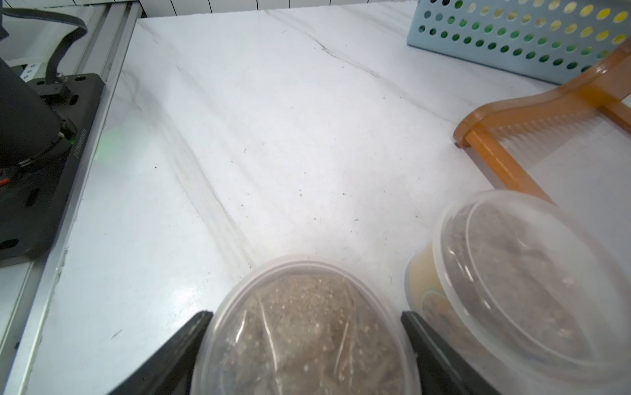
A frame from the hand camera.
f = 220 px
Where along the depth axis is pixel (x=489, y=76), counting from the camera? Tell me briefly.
0.296 m from the camera.
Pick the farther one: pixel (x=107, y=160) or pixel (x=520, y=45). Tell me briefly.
Pixel (x=520, y=45), I'd say.
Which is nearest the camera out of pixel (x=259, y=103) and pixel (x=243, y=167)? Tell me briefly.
Pixel (x=243, y=167), by the look of it.
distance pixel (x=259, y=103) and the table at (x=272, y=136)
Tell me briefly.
0.053 m
